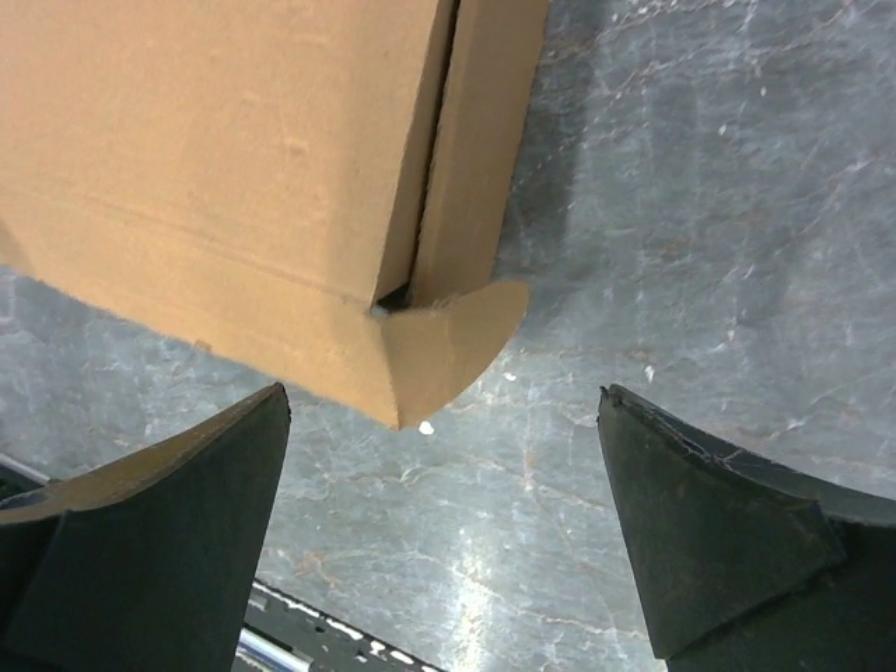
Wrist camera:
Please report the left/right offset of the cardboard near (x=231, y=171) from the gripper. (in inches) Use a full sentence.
Taken left-right from the claw, the cardboard near (x=231, y=171) is located 2.7 inches to the left.
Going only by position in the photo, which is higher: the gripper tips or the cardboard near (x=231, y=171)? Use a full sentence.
In the photo, the cardboard near (x=231, y=171) appears higher than the gripper tips.
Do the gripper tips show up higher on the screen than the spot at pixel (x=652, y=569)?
Yes.
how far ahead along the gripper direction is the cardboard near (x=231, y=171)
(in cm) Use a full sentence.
Along where the gripper points, the separation between its tips and the cardboard near (x=231, y=171) is 7.4 centimeters.
